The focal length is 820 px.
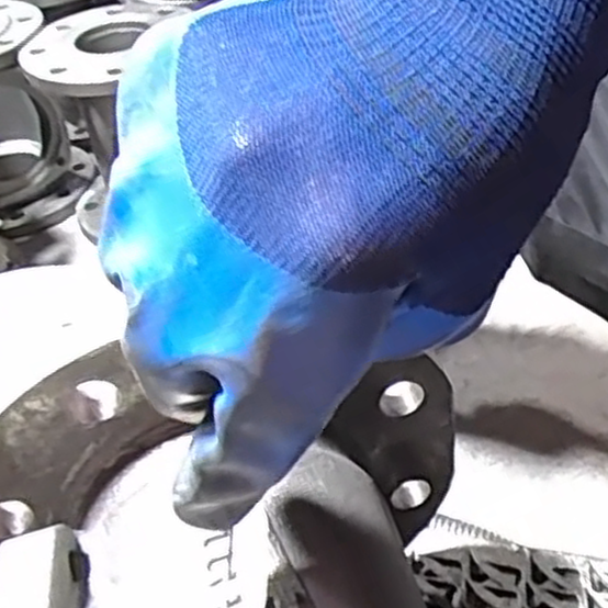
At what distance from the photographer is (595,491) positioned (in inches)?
26.54

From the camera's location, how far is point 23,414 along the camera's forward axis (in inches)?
10.99

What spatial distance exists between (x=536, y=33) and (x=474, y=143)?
31 millimetres

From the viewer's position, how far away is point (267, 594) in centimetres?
24.0

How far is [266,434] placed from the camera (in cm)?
17.4

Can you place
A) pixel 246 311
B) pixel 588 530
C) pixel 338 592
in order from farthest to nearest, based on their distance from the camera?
pixel 588 530
pixel 338 592
pixel 246 311

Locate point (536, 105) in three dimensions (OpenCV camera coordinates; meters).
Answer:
(0.048, -0.041, 0.164)

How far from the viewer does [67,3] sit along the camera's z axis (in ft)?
3.325

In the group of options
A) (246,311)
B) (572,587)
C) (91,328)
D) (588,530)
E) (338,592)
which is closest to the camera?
(246,311)

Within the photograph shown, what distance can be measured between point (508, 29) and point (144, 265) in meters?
0.090

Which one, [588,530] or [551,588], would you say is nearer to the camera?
[551,588]

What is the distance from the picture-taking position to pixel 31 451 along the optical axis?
0.290 m

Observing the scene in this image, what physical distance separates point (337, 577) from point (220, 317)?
0.121 metres

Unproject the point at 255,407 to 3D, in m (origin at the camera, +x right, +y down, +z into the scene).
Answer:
(-0.009, 0.020, 0.167)

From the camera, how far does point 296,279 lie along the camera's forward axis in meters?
0.151

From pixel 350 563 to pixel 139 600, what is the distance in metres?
0.063

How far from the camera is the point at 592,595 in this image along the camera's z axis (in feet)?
1.253

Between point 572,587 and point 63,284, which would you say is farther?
point 63,284

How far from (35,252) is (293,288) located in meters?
0.908

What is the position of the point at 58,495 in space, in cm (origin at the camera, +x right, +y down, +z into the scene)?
(-8.6, 6.7, 30.7)

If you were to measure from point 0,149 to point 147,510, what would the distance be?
0.925m

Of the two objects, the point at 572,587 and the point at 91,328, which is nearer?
the point at 572,587

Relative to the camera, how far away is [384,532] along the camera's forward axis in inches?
10.96
